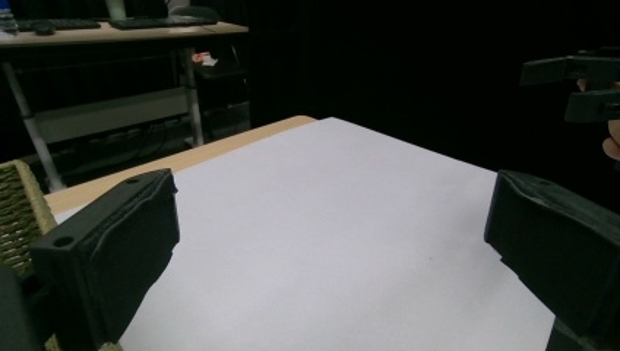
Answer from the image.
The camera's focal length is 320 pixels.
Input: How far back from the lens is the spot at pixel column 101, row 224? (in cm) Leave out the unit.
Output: 6
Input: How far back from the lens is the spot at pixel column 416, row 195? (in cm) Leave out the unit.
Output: 48
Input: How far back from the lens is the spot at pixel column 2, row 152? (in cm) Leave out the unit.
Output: 154
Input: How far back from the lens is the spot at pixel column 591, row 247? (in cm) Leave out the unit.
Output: 6
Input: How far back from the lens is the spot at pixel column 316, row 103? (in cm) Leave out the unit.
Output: 138
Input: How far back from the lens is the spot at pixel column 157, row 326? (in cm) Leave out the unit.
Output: 28
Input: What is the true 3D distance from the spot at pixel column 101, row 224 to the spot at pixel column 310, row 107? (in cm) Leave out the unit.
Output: 139
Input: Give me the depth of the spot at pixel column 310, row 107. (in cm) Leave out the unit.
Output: 141
